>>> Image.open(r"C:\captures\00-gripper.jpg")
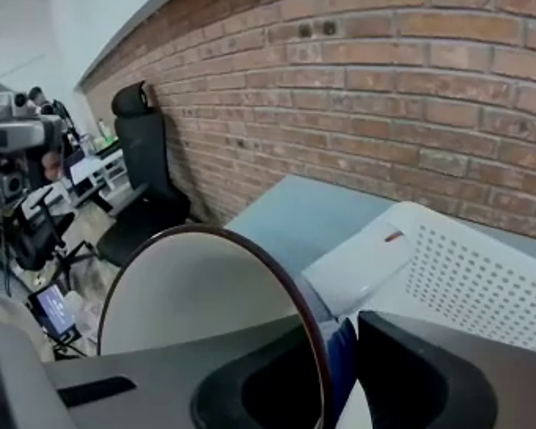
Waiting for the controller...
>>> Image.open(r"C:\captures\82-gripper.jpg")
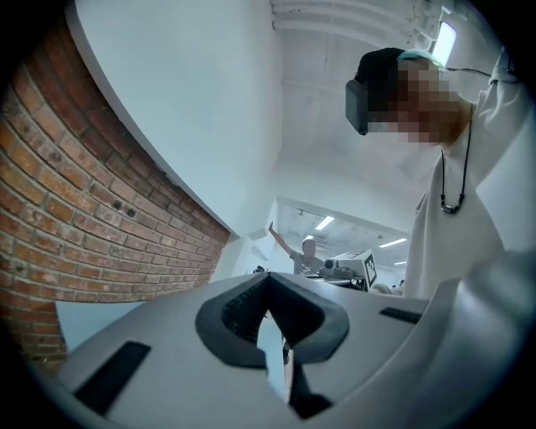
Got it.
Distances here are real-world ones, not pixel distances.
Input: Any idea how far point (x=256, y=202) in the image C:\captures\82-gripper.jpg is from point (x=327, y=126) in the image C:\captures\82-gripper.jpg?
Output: The straight-line distance between point (x=256, y=202) in the image C:\captures\82-gripper.jpg and point (x=327, y=126) in the image C:\captures\82-gripper.jpg is 64.0 in.
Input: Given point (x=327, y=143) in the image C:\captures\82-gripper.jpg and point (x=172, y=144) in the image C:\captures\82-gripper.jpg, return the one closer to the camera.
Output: In the comparison between point (x=327, y=143) in the image C:\captures\82-gripper.jpg and point (x=172, y=144) in the image C:\captures\82-gripper.jpg, the closer to the camera is point (x=172, y=144) in the image C:\captures\82-gripper.jpg.
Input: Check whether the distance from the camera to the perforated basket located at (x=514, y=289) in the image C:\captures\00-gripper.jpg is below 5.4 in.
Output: Nope
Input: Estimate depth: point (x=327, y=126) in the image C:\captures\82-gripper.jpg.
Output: Point (x=327, y=126) in the image C:\captures\82-gripper.jpg is at a depth of 64.9 in.
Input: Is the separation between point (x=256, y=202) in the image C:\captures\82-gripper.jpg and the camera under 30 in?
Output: Nope
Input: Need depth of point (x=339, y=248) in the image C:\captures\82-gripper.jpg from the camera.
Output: The distance between the lens and point (x=339, y=248) in the image C:\captures\82-gripper.jpg is 205.7 in.
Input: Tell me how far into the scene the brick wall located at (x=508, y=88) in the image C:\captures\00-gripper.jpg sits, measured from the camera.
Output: From where the picture was taken, the brick wall located at (x=508, y=88) in the image C:\captures\00-gripper.jpg is about 9.5 in away.
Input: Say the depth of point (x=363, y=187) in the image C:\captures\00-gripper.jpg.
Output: Measured from the camera, point (x=363, y=187) in the image C:\captures\00-gripper.jpg is 25.3 in away.
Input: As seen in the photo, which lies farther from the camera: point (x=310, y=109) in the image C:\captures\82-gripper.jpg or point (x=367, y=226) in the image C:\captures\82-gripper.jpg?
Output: Between point (x=310, y=109) in the image C:\captures\82-gripper.jpg and point (x=367, y=226) in the image C:\captures\82-gripper.jpg, the one lying at greater depth is point (x=367, y=226) in the image C:\captures\82-gripper.jpg.
